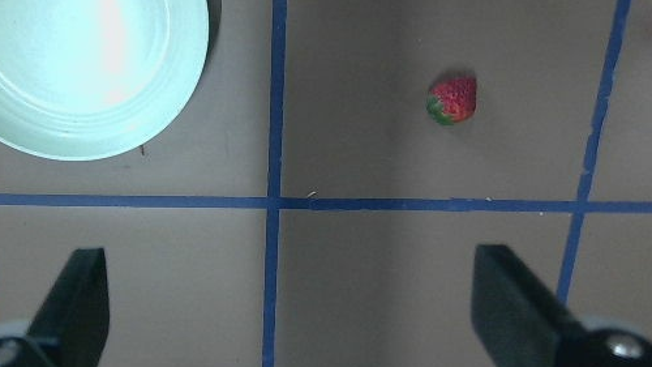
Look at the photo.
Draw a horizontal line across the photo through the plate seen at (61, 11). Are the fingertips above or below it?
The fingertips appear below the plate seen at (61, 11) in the photo.
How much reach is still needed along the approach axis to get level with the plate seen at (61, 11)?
That'd be 0.276 meters.
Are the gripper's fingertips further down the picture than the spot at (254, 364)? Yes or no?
No.
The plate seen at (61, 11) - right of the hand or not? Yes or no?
No.
